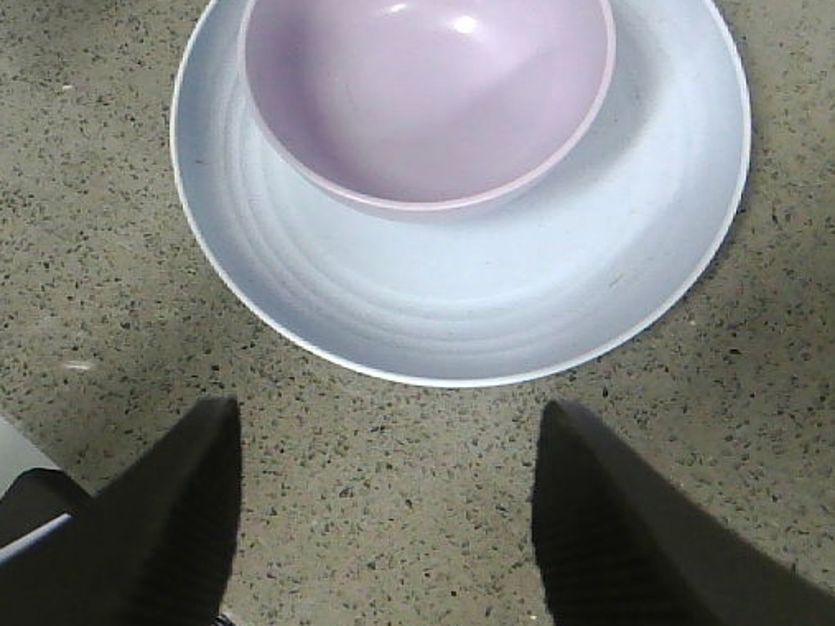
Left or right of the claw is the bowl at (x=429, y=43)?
Right.
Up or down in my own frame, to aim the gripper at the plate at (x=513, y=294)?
Down.
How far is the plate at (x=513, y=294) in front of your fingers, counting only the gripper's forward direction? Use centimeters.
18.6 centimeters.
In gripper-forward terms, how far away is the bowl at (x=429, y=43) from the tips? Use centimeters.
25.8 centimeters.
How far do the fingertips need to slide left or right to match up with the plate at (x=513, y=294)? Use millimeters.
Right by 49 millimeters.
